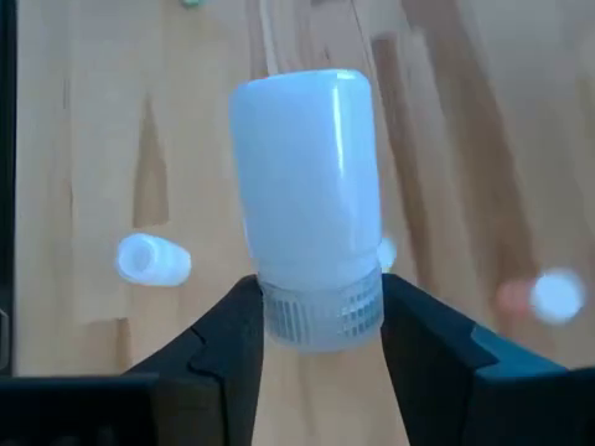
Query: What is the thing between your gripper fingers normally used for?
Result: It is normally used for storing contents such as pills or other small items.
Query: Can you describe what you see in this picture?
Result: A white, ridged-capped bottle is held upside down between two black gripper fingers above a wooden surface, with a few smaller objects blurred in the background.
Query: So how far away from us is the white medicine bottle at column 309, row 186 in this picture?
Result: 8.8 cm
